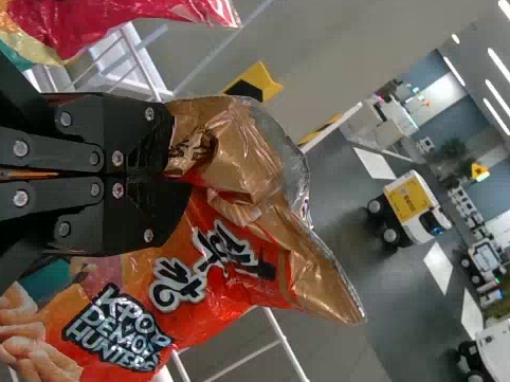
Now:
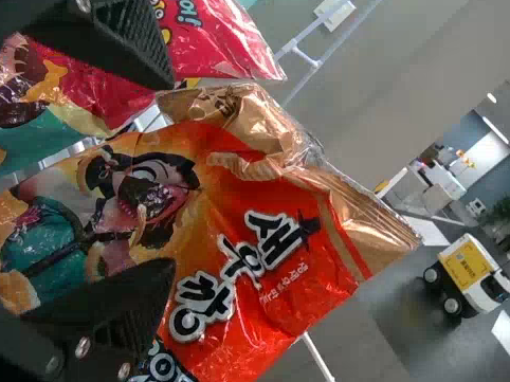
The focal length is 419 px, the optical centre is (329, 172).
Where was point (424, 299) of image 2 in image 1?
[366, 228]
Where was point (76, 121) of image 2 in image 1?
[27, 49]
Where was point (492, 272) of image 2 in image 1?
[431, 208]
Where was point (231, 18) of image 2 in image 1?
out of view
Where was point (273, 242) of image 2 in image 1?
moved
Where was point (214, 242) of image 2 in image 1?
moved
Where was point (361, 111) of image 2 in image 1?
[321, 42]
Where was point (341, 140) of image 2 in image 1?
[298, 69]
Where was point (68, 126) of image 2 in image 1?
[18, 54]
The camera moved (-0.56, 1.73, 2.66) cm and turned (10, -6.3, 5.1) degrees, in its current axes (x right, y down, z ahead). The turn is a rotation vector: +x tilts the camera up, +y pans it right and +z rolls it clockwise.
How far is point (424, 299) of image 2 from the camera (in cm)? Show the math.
Match in image 1: (366, 228)
Lens distortion: small
With the camera's turn undone = (366, 228) rotated by (-10, 6.3, -5.1) degrees = (424, 301)
Shift in y = 301 - 299 = 2 px, too small to triangulate
Depth by eye ≈ 414.6 cm
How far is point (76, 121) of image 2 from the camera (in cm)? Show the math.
Match in image 1: (27, 49)
Lens distortion: small
With the camera's turn undone = (27, 49) rotated by (-10, 6.3, -5.1) degrees = (94, 153)
Shift in y = 153 - 121 = 32 px
Pixels from centre = 153 - 172 = -19 px
Depth = (focal length · move down - pixels from centre · move ahead) / shift = (419 · 1.73 - (-19) · 2.66) / 32 = (724.87 - (-50.54)) / 32 = 775.41 / 32 = 24.2 cm
